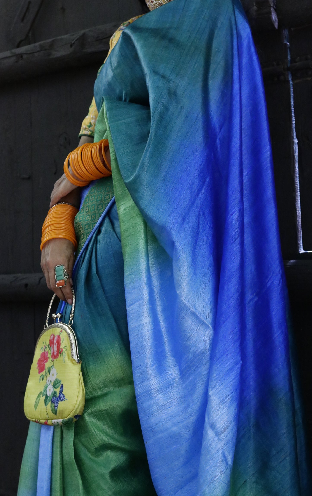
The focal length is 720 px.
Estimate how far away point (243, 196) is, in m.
1.29
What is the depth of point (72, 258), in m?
1.41
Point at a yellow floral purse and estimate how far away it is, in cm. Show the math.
Location: (55, 375)
Opposite edges: (51, 424), (72, 289)
Apparent size = sqrt((72 - 51)^2 + (424 - 289)^2) = 137 px
Physical size: about 25.0 cm
Depth = focal length * physical size / apparent size = 720 * 25.0 / 137 = 131.4 cm
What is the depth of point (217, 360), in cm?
120.5
